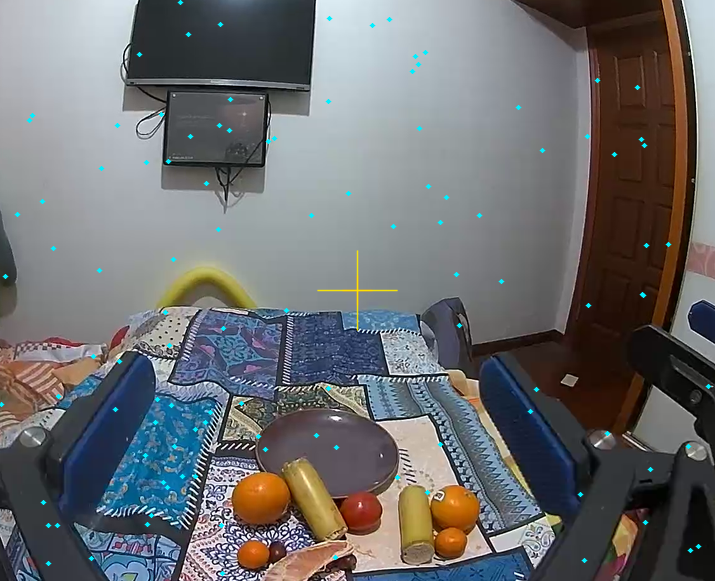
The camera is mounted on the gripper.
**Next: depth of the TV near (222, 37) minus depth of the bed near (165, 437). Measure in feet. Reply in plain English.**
2.3 feet farther.

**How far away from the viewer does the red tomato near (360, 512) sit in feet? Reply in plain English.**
It's about 1.3 feet away.

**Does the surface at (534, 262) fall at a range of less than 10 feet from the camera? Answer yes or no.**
yes

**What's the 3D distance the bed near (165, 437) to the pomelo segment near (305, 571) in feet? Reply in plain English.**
About 0.9 feet apart.

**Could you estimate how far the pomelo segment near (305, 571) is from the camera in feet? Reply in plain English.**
Maybe 1.0 feet.

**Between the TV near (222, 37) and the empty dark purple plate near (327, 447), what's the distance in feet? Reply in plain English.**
Around 4.6 feet.

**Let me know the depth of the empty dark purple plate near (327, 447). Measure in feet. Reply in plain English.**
1.8 feet, roughly.

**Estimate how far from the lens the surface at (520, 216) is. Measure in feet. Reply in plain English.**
Approximately 6.5 feet.

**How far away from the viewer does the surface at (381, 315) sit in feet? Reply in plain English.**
The camera is 3.1 feet from the surface at (381, 315).

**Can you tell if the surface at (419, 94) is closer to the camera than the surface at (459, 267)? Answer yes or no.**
yes

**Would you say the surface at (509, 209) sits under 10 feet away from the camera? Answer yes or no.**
yes

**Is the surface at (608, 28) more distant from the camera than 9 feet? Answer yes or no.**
no

